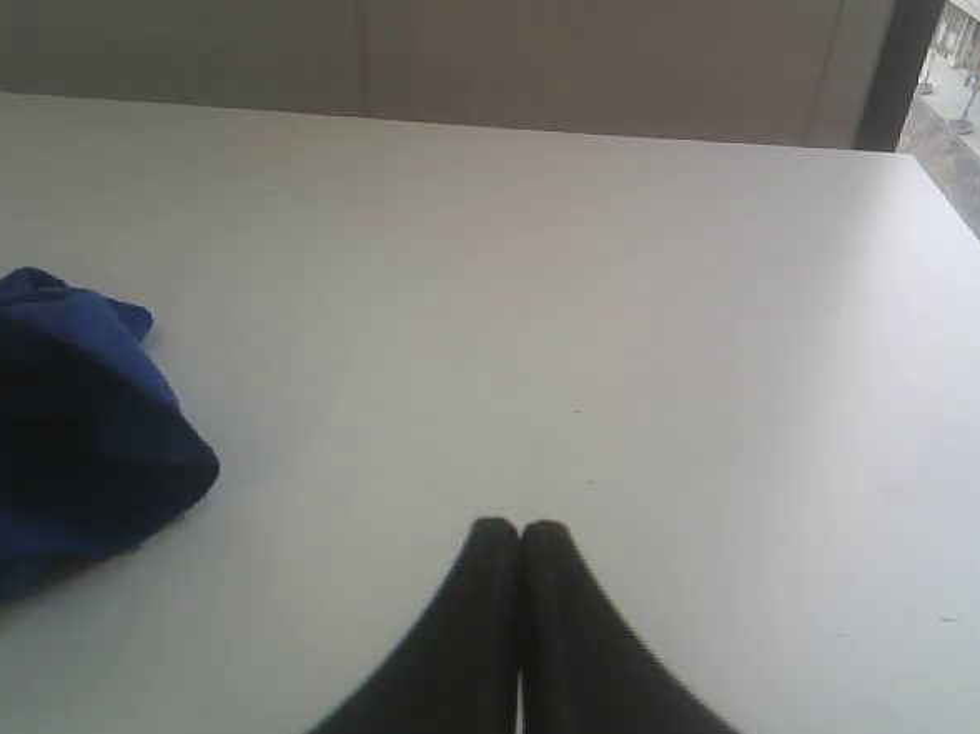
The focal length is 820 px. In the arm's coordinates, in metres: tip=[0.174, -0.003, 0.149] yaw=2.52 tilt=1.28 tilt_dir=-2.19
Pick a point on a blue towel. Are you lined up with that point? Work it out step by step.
Blue towel: pixel (69, 440)
Where the gripper would land, going straight down: below the image
Offset right in the image ≈ -0.169 m
Offset up in the image ≈ 0.162 m
Image right, in the arm's axes = (cos(yaw), sin(yaw)) = (cos(2.52), sin(2.52)) = (-0.813, 0.582)
Image up, in the arm's axes = (-sin(yaw), cos(yaw)) = (-0.582, -0.813)
Move = offset right * image right + offset up * image up = -0.169 * (-0.813, 0.582) + 0.162 * (-0.582, -0.813) = (0.043, -0.230) m
New position = tip + move = (0.174, -0.003) + (0.043, -0.230) = (0.217, -0.233) m
Distance to move = sqrt(0.043^2 + (-0.230)^2) = 0.234 m
Lined up (within 0.02 m)? 0.234 >= 0.02, so no
